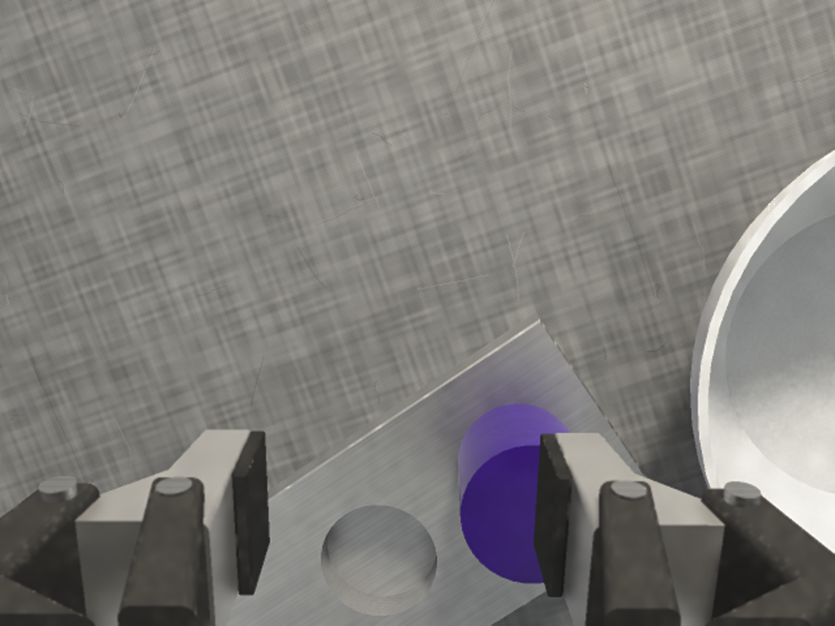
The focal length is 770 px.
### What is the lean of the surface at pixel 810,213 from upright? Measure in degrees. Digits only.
33

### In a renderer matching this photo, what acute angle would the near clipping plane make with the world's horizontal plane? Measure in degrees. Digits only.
8

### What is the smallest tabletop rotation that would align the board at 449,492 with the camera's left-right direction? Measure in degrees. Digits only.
35

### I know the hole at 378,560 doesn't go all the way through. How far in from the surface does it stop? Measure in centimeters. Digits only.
1.0

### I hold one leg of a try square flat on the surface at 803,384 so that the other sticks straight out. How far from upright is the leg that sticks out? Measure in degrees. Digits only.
0

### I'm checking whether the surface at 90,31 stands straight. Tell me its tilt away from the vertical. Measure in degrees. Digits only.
90

